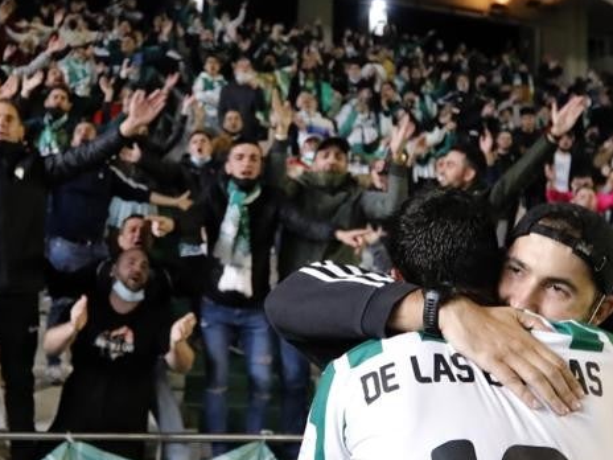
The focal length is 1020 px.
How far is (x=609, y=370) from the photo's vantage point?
184 cm

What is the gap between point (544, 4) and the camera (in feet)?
81.6

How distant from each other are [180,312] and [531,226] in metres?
4.45

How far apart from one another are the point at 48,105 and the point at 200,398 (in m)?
2.84

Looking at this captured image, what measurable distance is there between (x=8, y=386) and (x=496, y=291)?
4.14 metres

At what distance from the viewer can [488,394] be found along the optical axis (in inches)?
66.3

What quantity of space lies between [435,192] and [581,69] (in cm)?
2371

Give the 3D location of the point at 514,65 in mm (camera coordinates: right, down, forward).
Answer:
(4052, -3238, 20865)

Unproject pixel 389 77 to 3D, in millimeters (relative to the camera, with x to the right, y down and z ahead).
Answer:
(1241, -2347, 16064)

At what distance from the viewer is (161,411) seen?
6295 mm

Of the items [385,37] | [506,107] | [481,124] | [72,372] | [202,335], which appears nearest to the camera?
[72,372]

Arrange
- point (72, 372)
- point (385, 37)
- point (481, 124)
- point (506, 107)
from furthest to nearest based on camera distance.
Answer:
point (385, 37) → point (506, 107) → point (481, 124) → point (72, 372)

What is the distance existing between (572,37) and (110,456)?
21.8 m

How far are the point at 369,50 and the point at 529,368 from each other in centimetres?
1672

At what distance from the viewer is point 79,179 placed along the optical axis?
7.19 metres

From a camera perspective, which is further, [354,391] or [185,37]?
[185,37]

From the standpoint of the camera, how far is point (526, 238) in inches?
81.3

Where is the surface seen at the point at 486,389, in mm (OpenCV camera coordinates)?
(288, 258, 1691)

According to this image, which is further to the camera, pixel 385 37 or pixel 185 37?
pixel 385 37

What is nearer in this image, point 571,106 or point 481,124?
point 571,106

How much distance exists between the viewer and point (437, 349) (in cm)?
174

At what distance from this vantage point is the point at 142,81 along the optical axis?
11439 millimetres

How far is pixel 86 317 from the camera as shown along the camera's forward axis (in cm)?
571
